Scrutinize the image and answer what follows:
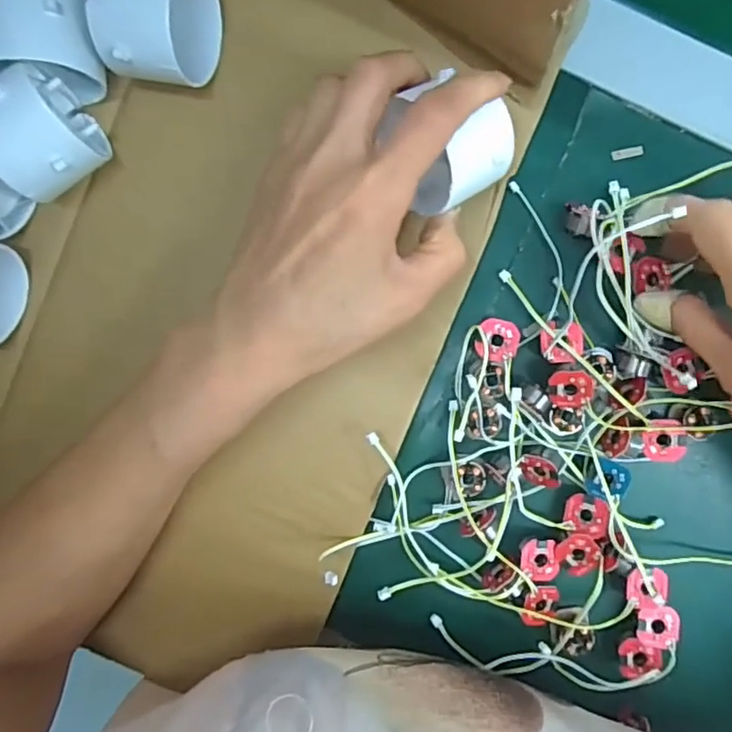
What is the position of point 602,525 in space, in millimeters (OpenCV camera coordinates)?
(110, 73, 270)

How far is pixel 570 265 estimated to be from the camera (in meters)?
0.270

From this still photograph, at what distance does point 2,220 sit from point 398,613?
0.851 ft

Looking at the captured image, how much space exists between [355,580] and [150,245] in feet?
0.628

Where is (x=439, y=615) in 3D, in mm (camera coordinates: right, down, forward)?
(37, 122, 294)

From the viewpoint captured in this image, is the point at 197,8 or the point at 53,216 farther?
the point at 53,216

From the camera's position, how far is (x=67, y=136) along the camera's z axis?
243 mm

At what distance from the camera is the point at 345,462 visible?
11.07 inches

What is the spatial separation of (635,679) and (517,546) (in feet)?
0.260

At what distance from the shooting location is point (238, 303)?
21.8cm

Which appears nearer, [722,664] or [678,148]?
[678,148]

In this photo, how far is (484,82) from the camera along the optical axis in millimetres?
203

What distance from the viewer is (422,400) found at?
28.3 centimetres

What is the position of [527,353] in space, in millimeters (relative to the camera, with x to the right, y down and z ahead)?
(80, -7, 284)

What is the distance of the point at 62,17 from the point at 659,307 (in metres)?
0.275

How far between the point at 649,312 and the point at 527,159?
0.091m

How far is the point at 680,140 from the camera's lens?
0.870 feet

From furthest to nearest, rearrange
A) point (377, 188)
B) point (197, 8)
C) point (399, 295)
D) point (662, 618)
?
point (662, 618) > point (197, 8) > point (399, 295) > point (377, 188)

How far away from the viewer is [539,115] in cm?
26.5

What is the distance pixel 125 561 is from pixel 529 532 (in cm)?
18.0

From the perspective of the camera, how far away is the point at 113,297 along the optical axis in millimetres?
290

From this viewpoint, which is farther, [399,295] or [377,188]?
[399,295]

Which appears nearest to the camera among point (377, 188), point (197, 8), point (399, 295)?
point (377, 188)
